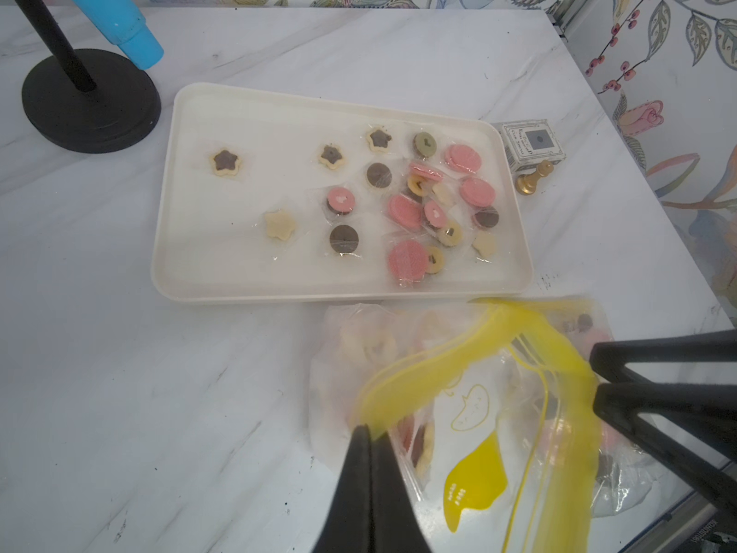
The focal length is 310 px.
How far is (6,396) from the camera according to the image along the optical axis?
0.237 meters

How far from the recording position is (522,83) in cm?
49.3

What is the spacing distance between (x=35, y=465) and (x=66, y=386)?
0.167 ft

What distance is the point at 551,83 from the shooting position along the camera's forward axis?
0.511 meters

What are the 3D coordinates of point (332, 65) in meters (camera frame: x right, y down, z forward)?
(-0.048, -0.264, 0.409)

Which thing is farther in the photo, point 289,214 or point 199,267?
point 289,214

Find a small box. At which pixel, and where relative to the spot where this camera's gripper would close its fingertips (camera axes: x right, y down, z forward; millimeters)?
[534,143], offset (233, -224, 334)

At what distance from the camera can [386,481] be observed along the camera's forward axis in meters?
0.073

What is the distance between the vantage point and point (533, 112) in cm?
47.7

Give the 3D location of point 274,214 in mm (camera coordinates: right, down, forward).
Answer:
(-96, -60, 320)

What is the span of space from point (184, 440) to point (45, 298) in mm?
160

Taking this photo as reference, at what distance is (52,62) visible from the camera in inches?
11.80

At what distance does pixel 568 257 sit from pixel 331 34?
1.410 feet

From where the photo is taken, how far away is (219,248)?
0.299 meters

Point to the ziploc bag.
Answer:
[474,416]

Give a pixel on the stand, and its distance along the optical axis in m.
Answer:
[90, 102], 0.299 m

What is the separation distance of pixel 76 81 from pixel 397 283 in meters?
0.353

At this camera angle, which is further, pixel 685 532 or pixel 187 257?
pixel 685 532

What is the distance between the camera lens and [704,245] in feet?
1.662

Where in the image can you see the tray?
(230, 249)

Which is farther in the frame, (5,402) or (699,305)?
(699,305)
